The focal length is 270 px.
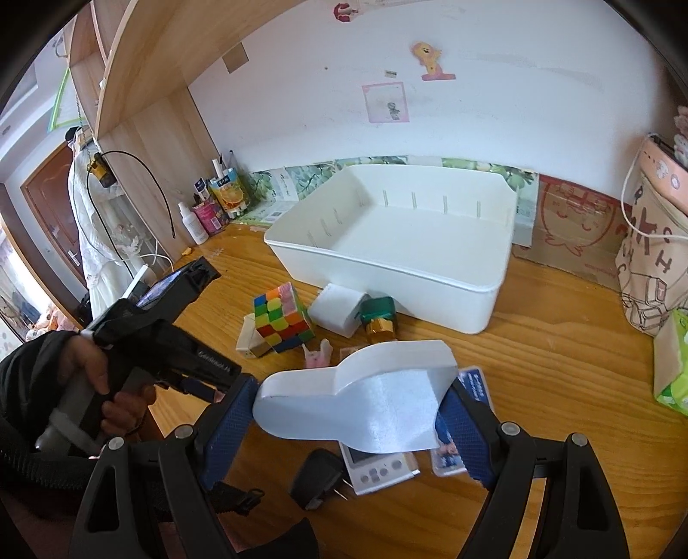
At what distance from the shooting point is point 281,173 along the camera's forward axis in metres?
0.580

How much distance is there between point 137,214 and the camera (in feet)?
1.715

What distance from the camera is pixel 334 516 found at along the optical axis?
7.23 inches

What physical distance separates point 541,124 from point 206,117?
785 millimetres

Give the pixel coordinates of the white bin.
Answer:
(387,262)

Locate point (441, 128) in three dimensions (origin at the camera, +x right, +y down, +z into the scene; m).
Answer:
(0.139, -0.263, 0.317)

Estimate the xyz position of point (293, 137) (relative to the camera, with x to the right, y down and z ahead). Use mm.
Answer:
(-117, -351, 474)

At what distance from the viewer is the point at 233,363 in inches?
7.54

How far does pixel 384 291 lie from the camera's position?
29.0cm

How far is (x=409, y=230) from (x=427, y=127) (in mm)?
176

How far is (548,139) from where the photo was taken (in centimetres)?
22.9

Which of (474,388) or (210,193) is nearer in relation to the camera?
(474,388)

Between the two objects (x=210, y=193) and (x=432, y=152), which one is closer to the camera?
(x=432, y=152)

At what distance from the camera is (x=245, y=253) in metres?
0.525

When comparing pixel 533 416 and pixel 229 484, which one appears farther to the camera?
pixel 229 484

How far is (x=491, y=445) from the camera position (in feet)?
0.211

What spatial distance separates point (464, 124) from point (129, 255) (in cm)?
85.8

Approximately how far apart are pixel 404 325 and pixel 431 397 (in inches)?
8.22
